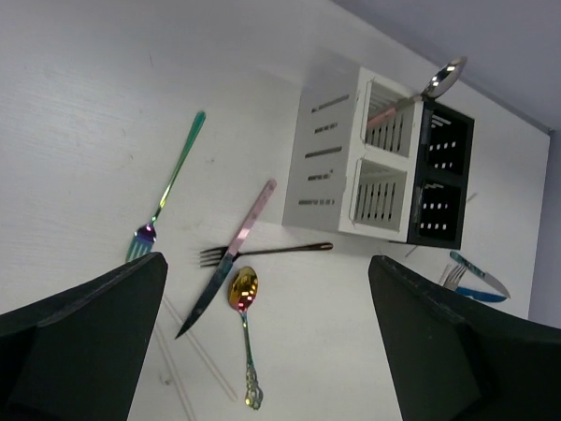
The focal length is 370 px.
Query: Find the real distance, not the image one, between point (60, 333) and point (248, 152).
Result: ~41.9 centimetres
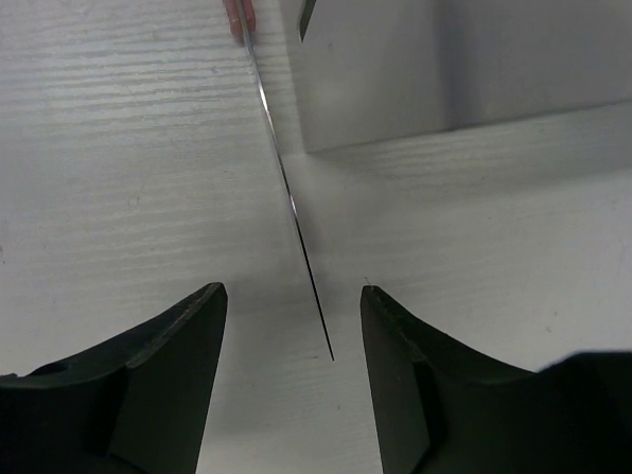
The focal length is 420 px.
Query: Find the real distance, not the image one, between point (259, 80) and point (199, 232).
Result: ~6.1 centimetres
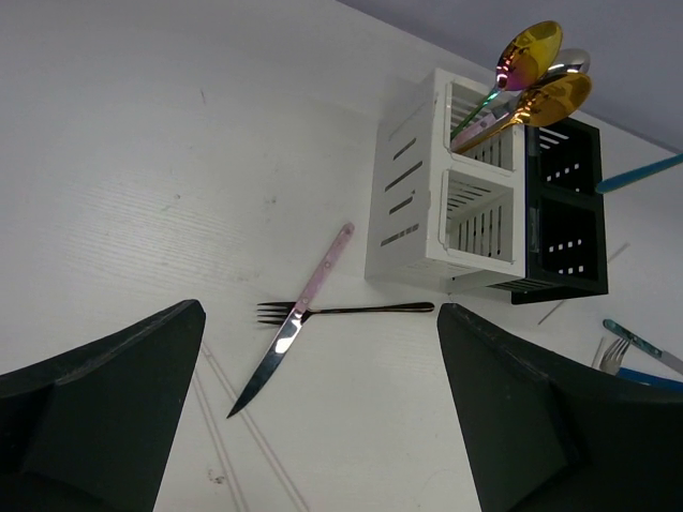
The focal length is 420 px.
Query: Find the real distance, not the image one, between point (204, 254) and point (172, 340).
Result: ~30.2 centimetres
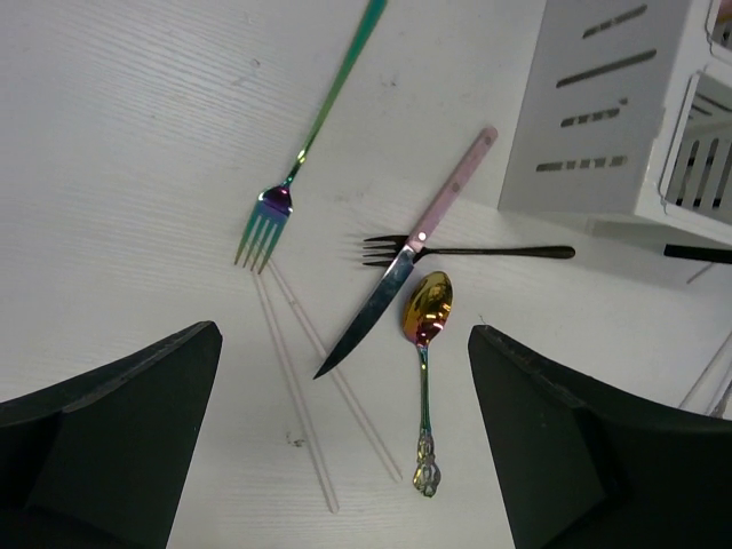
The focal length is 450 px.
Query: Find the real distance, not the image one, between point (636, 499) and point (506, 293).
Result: ~33.3 centimetres
